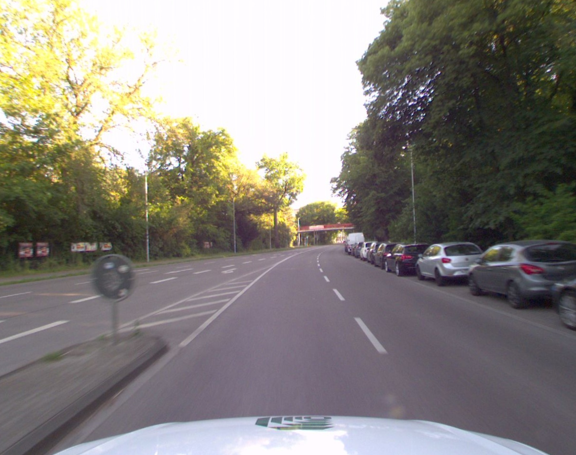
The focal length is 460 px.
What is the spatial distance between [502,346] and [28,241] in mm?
26068

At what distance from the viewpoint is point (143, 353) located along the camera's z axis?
20.4ft

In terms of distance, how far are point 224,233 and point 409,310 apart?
60117 mm

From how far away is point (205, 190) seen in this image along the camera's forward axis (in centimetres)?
5883

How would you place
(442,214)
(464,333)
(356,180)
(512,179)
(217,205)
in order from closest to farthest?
1. (464,333)
2. (512,179)
3. (442,214)
4. (356,180)
5. (217,205)

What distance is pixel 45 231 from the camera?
32.2 metres

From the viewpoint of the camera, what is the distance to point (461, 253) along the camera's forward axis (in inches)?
603

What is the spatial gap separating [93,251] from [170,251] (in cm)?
1281

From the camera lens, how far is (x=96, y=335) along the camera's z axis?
26.8 feet

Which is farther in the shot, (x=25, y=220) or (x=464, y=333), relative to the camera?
(x=25, y=220)

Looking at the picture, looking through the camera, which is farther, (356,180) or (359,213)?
(359,213)

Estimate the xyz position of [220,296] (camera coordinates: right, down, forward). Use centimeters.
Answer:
(-206, 207, 1392)

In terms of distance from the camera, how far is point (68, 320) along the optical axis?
9.92m

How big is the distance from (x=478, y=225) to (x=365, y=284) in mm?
10419

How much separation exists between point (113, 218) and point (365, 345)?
105 ft

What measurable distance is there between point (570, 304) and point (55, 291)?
1598cm

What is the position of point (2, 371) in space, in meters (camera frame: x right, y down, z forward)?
(-3.59, 1.79, 5.80)

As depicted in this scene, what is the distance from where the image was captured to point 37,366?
581cm

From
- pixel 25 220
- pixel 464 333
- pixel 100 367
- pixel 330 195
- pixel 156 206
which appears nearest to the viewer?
pixel 100 367

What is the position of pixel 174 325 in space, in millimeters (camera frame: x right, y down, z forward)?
(-2221, 1892, 8969)

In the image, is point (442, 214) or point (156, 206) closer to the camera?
point (442, 214)

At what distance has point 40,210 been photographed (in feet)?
86.1

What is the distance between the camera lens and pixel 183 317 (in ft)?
32.8
